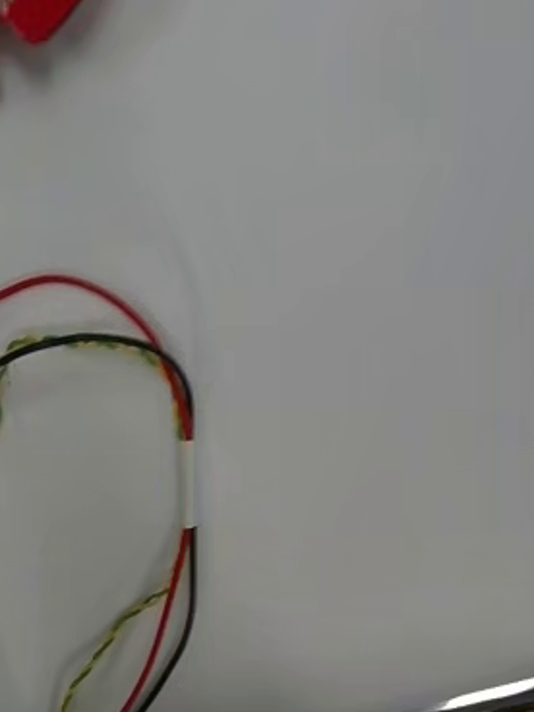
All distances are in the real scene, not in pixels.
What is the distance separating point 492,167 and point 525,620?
0.126 m

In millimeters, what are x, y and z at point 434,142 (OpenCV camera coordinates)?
(39, -50, 186)

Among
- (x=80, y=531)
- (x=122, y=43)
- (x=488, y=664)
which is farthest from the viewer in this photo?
(x=488, y=664)

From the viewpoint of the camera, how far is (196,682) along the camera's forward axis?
21.4 cm

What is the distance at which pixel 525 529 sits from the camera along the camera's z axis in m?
0.211

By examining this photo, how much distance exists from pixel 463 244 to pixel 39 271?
10.3 cm

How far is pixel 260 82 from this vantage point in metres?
0.179

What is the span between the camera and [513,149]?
18.8cm

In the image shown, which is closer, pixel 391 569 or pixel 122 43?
pixel 122 43

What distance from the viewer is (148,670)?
211mm

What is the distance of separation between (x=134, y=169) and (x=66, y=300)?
0.035 m

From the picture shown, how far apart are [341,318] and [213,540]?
2.70 inches

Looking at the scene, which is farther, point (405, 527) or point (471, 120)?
point (405, 527)

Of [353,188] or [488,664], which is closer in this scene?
[353,188]

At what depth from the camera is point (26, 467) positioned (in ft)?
0.639

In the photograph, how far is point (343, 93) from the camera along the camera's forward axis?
0.595ft

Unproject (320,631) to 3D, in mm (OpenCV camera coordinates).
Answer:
(15, 79, 213)

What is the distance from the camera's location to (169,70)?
0.177 metres

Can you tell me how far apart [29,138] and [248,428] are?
8.8cm

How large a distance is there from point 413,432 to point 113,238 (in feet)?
0.299

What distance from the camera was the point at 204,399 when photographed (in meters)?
0.195

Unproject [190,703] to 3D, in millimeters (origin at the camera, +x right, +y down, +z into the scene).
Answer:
(-22, 101, 215)

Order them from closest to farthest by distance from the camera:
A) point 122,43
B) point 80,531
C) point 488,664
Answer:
point 122,43 → point 80,531 → point 488,664
